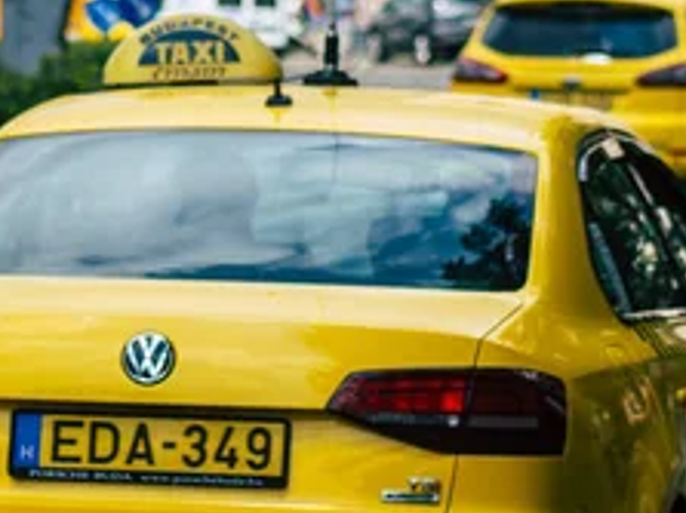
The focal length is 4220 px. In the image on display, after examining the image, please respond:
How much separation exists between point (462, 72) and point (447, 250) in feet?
61.7

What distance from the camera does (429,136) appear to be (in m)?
7.85

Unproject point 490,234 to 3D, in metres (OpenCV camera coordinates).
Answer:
(0.27, -0.04, 7.59)

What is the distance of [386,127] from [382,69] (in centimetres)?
5983

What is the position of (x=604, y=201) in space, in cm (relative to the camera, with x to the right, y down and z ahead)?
(51, -11, 816)

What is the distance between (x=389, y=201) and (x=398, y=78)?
52.0 m

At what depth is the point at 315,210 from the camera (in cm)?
761

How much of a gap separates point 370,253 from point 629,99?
19632mm

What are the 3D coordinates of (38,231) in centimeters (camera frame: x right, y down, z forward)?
(-55, -4, 762)

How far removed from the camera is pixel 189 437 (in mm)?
7106

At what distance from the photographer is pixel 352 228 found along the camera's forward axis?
24.8ft

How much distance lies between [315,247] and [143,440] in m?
0.57

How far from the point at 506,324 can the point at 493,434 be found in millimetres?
224

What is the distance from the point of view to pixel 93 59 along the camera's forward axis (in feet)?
132

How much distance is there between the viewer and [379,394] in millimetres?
7090

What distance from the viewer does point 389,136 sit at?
7.83 m

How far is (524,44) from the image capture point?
26483 millimetres

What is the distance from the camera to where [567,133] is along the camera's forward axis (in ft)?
26.6
